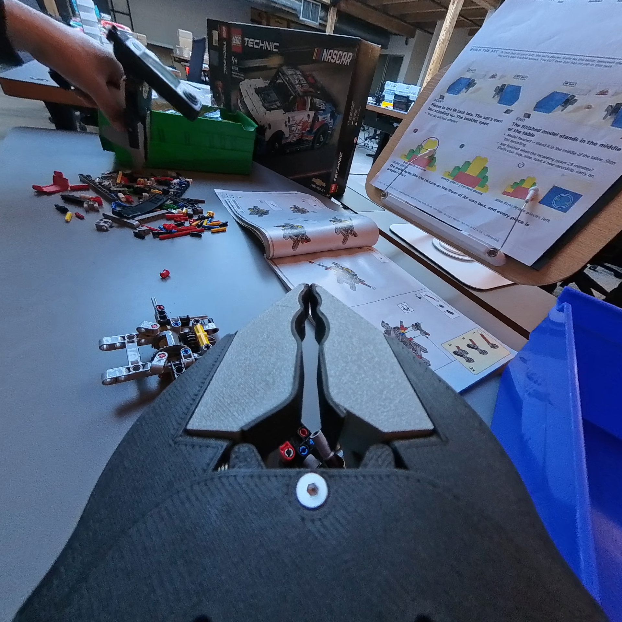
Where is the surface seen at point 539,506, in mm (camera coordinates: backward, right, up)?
(-113, 99, -85)

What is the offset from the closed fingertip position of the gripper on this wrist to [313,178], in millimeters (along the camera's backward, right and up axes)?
(-462, 7, 299)

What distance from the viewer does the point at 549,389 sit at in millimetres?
157

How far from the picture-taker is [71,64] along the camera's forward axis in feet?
1.155

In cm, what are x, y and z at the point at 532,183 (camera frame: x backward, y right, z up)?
(-32.7, 27.8, 16.0)

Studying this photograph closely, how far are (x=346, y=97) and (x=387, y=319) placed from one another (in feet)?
1.489

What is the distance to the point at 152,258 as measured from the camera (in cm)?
32.0

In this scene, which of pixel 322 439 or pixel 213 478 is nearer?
pixel 213 478

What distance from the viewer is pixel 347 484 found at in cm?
5.1

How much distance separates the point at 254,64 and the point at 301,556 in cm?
84.0

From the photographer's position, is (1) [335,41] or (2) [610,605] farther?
(1) [335,41]

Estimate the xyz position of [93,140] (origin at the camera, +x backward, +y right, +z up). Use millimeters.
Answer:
(-617, -514, 404)

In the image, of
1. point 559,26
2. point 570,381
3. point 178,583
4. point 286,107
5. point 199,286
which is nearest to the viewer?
point 178,583

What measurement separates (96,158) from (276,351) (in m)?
0.692

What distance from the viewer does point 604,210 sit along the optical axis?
0.944 feet

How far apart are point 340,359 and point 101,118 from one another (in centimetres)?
64.0

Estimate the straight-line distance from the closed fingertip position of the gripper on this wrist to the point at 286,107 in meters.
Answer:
0.632

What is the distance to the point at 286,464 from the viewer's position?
159 mm

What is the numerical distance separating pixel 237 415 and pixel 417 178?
1.521 feet

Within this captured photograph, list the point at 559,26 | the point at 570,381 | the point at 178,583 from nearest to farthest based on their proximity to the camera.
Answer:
the point at 178,583
the point at 570,381
the point at 559,26

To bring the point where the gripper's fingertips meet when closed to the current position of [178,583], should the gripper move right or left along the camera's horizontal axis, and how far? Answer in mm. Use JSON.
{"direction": "left", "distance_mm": 19}

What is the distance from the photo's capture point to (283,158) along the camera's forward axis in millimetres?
657

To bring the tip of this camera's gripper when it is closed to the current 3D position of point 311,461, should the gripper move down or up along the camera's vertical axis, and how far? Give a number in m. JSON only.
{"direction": "down", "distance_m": 0.103}

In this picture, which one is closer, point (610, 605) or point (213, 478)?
point (213, 478)

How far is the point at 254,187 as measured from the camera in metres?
0.570

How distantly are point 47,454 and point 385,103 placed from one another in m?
4.579

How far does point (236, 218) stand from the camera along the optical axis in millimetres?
440
